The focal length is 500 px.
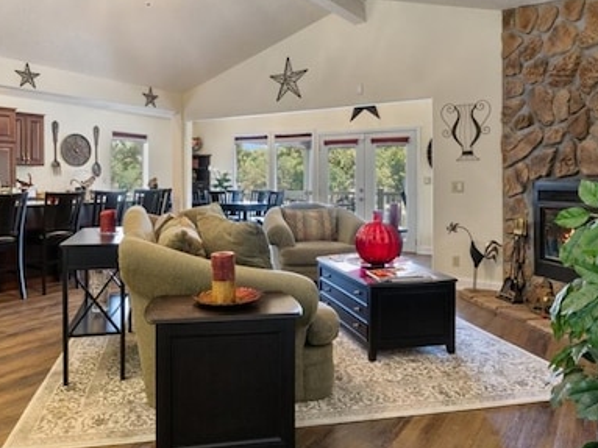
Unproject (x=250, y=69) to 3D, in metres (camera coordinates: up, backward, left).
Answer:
(2.23, -6.97, 0.70)

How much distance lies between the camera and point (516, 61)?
4.90 meters

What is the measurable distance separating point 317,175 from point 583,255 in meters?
7.59

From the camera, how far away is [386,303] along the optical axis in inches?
130

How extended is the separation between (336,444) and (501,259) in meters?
3.52

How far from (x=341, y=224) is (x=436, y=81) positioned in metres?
1.90

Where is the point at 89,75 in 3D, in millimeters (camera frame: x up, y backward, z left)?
(2016, -6509, 2838)

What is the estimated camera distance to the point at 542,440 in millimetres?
2407

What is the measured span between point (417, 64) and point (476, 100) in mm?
808

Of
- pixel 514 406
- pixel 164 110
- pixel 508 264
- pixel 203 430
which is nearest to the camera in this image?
pixel 203 430

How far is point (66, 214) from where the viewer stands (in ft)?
17.2

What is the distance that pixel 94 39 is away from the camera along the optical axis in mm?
5594

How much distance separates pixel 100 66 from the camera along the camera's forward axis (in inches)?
249

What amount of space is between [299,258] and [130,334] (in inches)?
72.7

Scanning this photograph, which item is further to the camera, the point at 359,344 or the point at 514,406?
the point at 359,344

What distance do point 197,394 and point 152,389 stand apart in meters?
0.64

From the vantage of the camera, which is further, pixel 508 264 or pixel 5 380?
pixel 508 264

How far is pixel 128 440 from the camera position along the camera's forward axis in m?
2.33

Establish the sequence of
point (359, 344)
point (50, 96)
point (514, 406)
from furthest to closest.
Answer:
point (50, 96)
point (359, 344)
point (514, 406)

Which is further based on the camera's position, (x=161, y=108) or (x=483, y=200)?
(x=161, y=108)

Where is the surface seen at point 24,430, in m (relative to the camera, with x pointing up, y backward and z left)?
(-0.98, -2.40, 1.32)

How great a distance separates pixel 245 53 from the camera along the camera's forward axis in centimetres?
679

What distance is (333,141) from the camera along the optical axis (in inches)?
347
